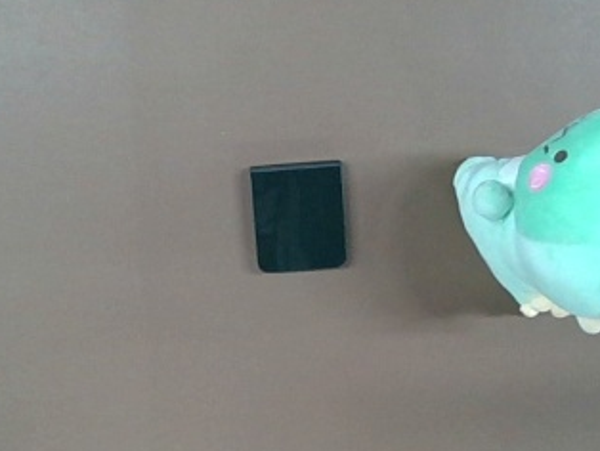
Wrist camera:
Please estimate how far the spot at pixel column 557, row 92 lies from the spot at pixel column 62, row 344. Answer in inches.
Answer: Roughly 18 in
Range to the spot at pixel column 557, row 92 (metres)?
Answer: Roughly 0.59 m
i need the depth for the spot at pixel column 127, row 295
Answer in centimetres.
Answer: Roughly 60 cm
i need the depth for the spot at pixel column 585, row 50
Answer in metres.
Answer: Roughly 0.59 m
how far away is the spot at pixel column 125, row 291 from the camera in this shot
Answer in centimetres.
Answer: Roughly 60 cm
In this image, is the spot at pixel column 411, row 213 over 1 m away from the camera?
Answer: No
